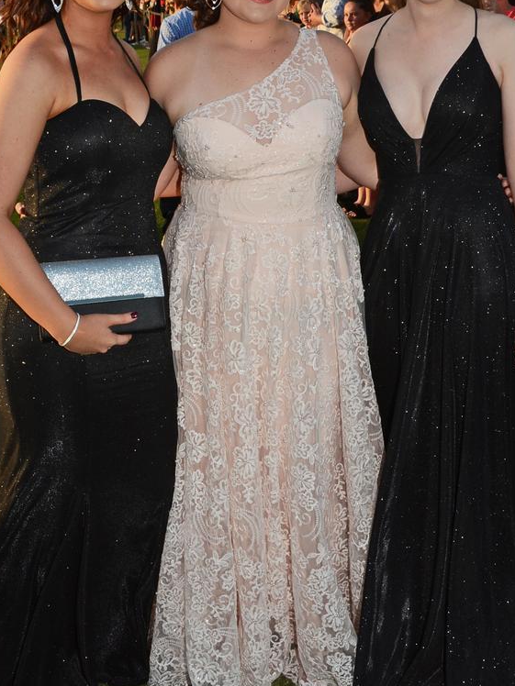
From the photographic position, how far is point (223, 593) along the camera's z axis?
320cm

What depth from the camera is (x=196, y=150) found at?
10.1 ft

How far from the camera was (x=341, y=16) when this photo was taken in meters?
10.2

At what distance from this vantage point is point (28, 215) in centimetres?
291

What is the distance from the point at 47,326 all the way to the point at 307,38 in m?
1.16

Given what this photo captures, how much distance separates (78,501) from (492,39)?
1700mm

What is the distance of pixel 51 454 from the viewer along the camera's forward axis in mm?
3004

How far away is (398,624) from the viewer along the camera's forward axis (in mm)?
3217

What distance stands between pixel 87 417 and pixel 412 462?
0.93 m

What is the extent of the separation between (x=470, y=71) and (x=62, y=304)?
4.21ft

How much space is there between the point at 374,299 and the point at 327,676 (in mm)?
1114

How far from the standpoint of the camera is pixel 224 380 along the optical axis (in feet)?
10.3

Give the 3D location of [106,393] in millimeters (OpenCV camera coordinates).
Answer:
(-407, 138, 3010)

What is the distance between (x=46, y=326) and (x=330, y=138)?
968mm

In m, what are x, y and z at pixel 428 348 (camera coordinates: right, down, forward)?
(0.49, 0.02, 3.17)

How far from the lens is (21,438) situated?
118 inches

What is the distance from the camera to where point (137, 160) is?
9.50 feet

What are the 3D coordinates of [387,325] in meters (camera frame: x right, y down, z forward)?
(0.38, -0.05, 3.27)
